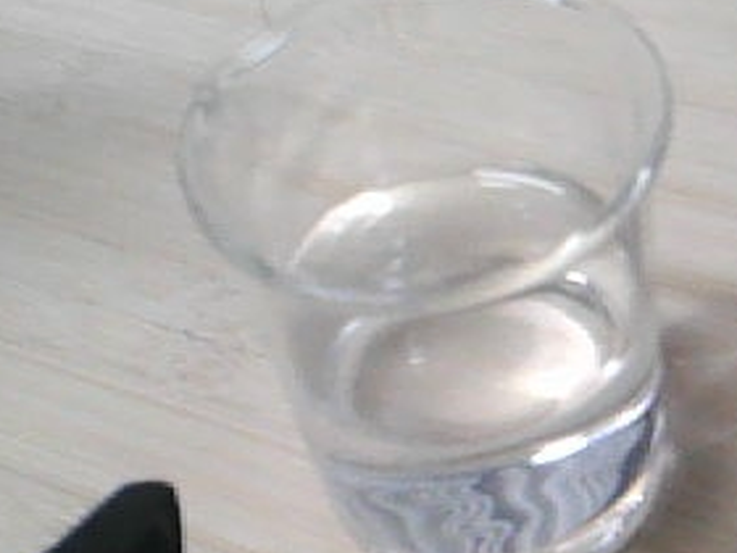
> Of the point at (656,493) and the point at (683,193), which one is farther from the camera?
The point at (683,193)
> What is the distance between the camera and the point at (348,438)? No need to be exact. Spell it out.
Fifteen centimetres
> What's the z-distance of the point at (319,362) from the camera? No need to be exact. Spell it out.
Fourteen centimetres
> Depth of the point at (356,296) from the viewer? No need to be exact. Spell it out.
Thirteen centimetres
